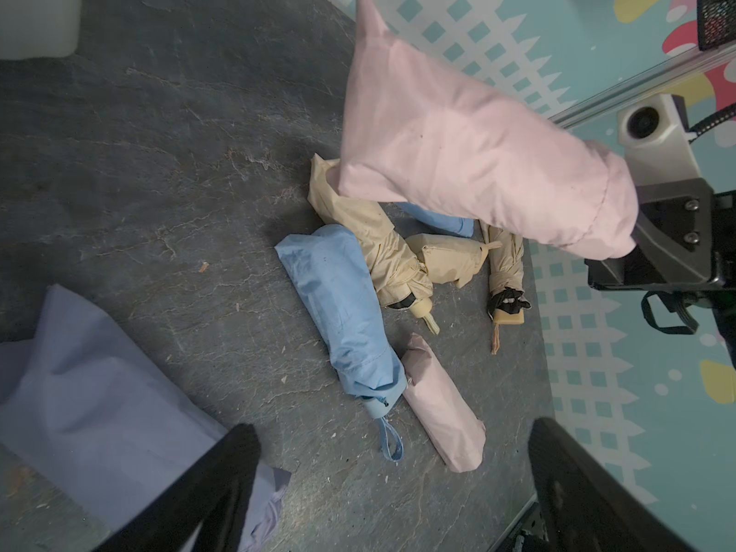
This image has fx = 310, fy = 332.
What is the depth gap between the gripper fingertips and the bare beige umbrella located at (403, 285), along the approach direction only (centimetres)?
Measured along the approach axis, the fingertips are short of the bare beige umbrella located at (403, 285) by 22.7 cm.

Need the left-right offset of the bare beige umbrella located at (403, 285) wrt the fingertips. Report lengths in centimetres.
Centering the tool tip on the bare beige umbrella located at (403, 285) calls for a sideways translation of 1.4 cm right.

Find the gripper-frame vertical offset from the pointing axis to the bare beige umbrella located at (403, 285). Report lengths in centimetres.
For the arm to point straight at the bare beige umbrella located at (403, 285), its up/down shift in the end effector's frame is 7.8 cm down.

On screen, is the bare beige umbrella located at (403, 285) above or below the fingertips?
In the picture, the bare beige umbrella located at (403, 285) is above the fingertips.

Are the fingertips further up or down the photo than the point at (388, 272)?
The fingertips are further down in the photo.

